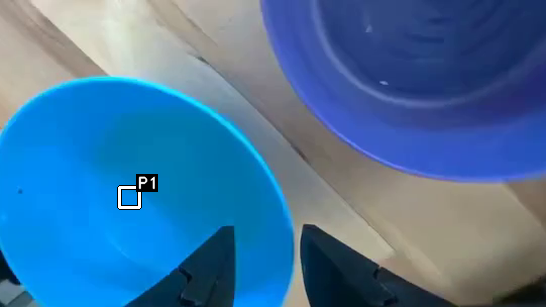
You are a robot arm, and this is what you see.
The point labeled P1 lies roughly 8.4 centimeters from the fingertips.
